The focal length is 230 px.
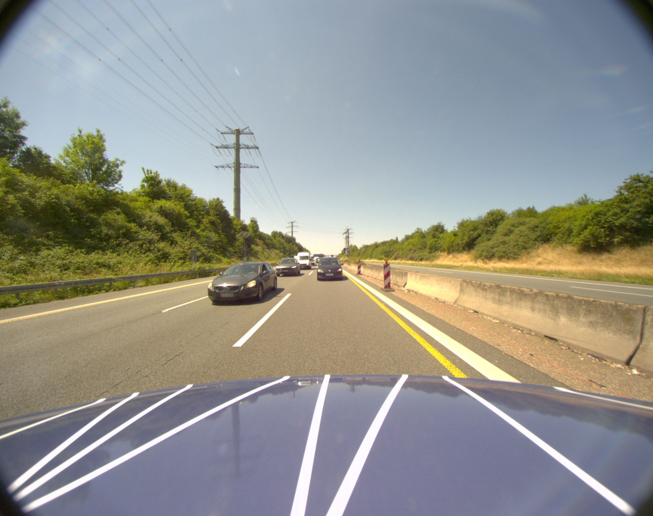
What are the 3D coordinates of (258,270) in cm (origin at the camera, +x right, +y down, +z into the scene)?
(-304, 45, 1003)

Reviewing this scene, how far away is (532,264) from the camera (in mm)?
26919

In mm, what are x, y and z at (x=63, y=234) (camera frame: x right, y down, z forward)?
(-18083, -1772, 15670)

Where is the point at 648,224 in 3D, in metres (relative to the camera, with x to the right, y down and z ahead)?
(27.95, -3.12, 19.97)

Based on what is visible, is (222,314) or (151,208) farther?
(151,208)

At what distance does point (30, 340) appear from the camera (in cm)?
517

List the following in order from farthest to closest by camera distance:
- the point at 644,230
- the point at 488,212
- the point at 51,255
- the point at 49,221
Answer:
the point at 488,212 → the point at 644,230 → the point at 49,221 → the point at 51,255

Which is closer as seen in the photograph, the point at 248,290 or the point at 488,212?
the point at 248,290

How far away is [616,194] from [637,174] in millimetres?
2238

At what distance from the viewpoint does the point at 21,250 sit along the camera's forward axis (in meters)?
12.8

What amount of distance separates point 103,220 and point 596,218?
45213mm

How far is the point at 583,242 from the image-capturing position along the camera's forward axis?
932 inches

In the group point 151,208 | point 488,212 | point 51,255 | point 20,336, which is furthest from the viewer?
point 488,212

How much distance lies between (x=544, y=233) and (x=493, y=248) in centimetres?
708

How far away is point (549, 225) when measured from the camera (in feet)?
96.0

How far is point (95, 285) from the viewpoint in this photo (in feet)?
40.5

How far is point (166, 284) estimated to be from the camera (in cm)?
1734

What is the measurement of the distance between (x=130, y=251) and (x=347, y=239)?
31.0 m

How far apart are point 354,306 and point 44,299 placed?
13.4 metres

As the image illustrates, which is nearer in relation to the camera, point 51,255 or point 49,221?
point 51,255

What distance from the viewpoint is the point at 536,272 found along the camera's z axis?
22.8 metres

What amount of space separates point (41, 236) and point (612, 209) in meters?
48.4

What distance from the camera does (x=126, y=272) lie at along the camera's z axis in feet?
53.4
